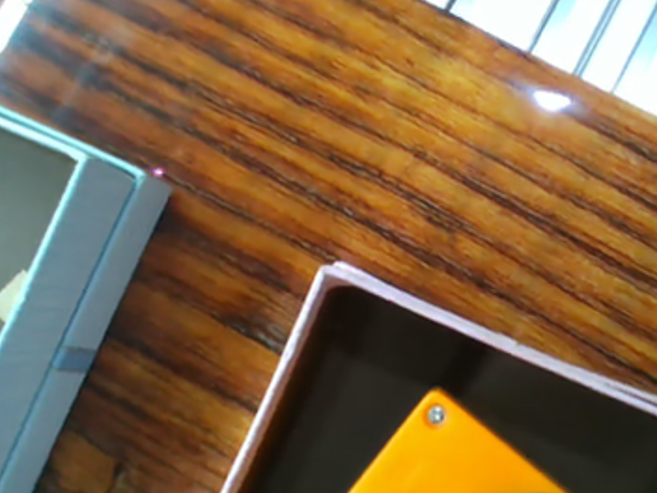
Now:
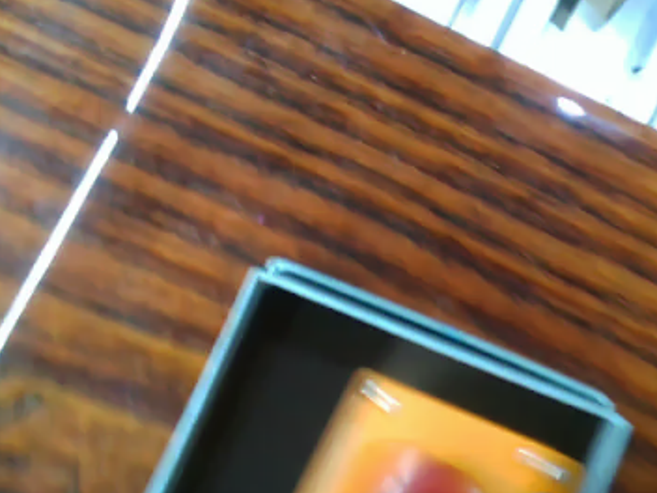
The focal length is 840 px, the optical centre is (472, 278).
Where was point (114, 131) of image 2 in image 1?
out of view
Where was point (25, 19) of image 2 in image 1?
out of view
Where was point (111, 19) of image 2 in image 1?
out of view
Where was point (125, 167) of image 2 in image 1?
out of view
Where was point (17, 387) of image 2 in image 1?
out of view
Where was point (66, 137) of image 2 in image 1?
out of view
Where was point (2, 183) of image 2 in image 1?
out of view
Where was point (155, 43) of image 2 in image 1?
out of view
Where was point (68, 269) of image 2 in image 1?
out of view
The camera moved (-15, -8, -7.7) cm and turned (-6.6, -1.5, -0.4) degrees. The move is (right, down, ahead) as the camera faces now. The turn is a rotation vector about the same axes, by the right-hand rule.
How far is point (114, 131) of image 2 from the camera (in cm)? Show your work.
Same point in image 1: out of view, so can't triangulate
Depth by eye: about 42.7 cm
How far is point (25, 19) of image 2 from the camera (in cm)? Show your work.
Same point in image 1: out of view, so can't triangulate
Depth by eye: about 42.4 cm
